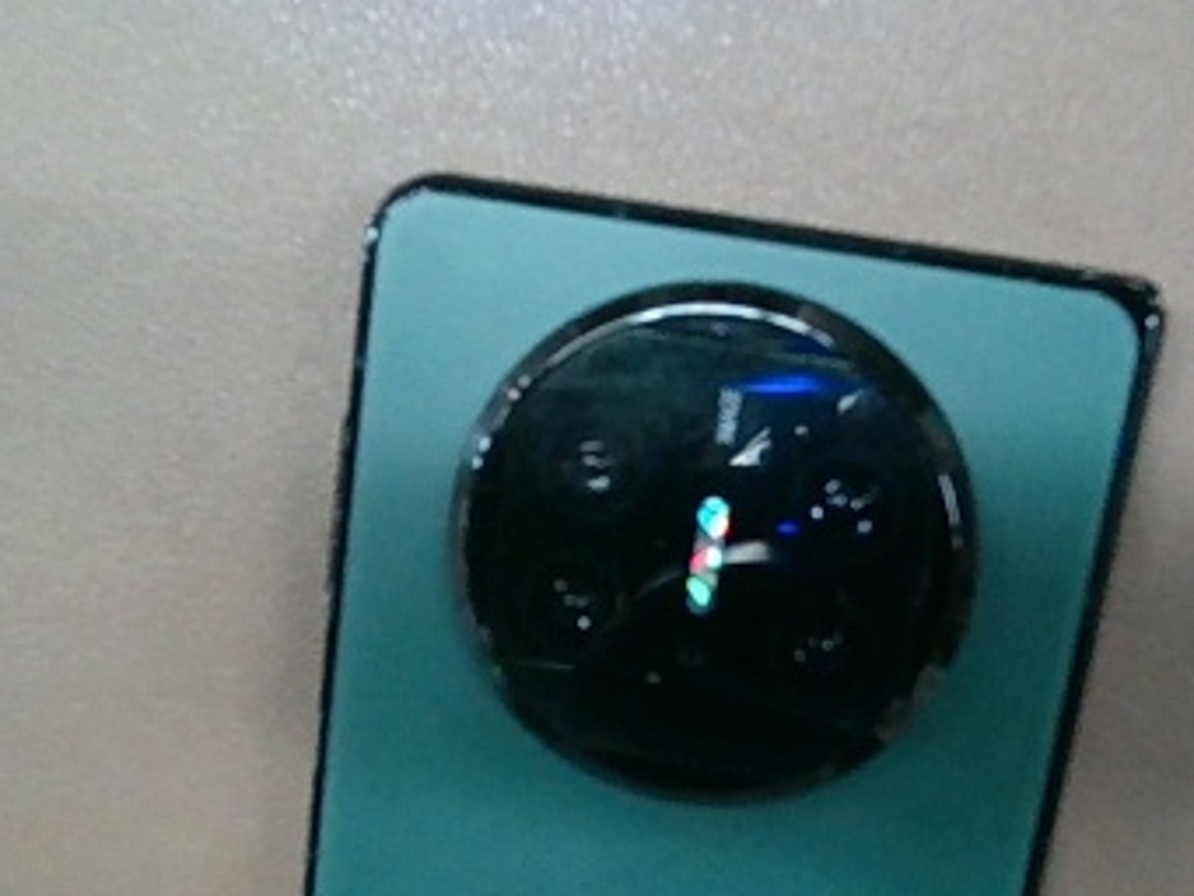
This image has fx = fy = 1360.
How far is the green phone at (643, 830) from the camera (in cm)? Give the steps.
True size: about 6.9 cm
Opposite edges: (315, 783), (1029, 887)
Size in pixels = sqrt((1029 - 315)^2 + (887 - 783)^2) = 722 px
Distance from the camera = focal length * true size / size in pixels = 1360 * 6.9 / 722 = 13.0 cm
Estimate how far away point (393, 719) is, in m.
0.130
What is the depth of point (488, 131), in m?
0.129
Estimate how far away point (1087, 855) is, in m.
0.137
